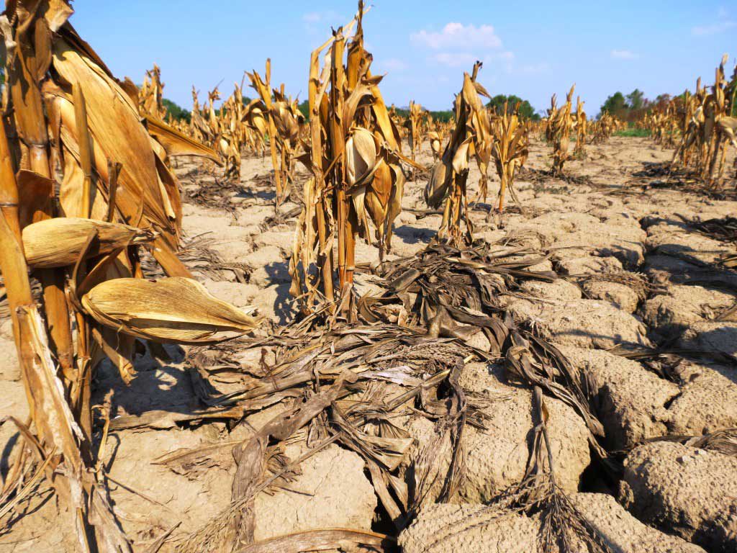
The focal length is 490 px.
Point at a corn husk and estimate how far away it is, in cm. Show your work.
Position in the image: (165, 311)
Edge pixels: (82, 298), (257, 325)
Span in the image = sqrt((257 - 82)**2 + (325 - 298)**2) = 177 px
Real span ~ 20.0 cm
Depth = focal length * real span / span in the image = 490 * 20.0 / 177 = 55.4 cm
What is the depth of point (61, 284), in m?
0.556
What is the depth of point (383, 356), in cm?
67.3
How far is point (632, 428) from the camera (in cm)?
62.2
